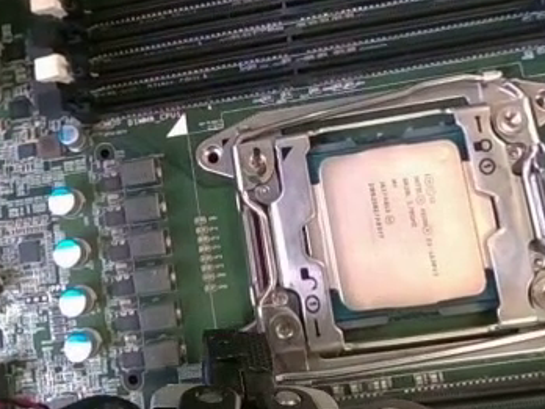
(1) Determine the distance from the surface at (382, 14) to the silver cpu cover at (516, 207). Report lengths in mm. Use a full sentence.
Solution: A string stretched from the surface at (382, 14) to the silver cpu cover at (516, 207) would measure 64mm.
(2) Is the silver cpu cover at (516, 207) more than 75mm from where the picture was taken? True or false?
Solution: True.
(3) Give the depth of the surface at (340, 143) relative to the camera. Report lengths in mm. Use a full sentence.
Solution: From the viewpoint of this photo, the surface at (340, 143) is 174mm away.
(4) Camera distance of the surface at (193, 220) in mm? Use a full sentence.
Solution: Seen from the camera, the surface at (193, 220) lies at a depth of 178mm.
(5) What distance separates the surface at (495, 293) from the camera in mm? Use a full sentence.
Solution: The scene depth at the surface at (495, 293) is 171mm.
